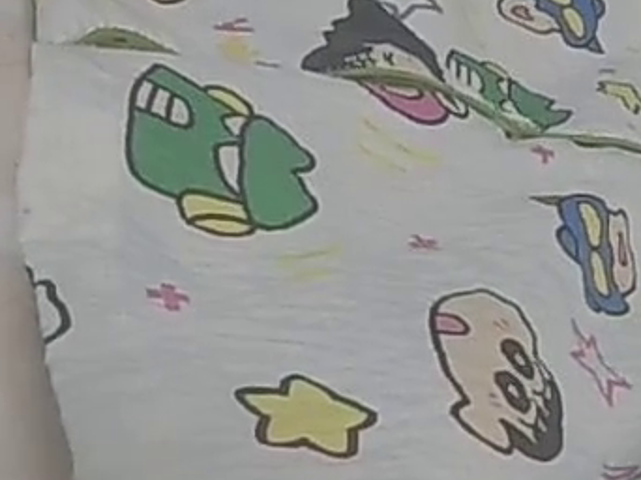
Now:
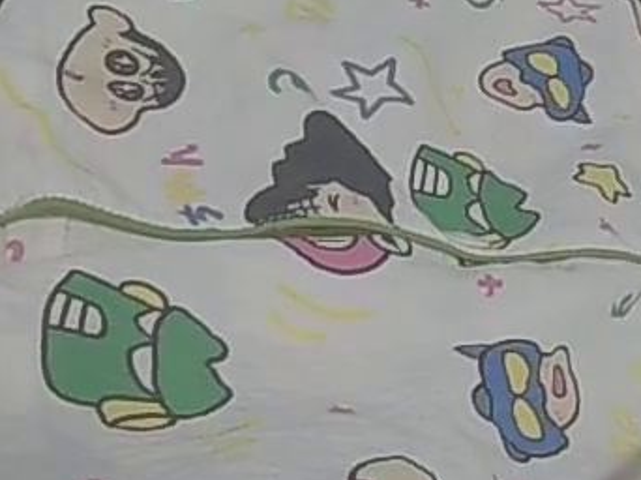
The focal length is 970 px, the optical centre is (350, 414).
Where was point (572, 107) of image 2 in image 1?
[585, 37]
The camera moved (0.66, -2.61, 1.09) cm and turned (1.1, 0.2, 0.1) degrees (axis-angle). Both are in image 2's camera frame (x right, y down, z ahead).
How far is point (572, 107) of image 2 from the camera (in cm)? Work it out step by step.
In image 1: (585, 37)
Lens distortion: too large to triangulate
Depth ≈ 36.3 cm
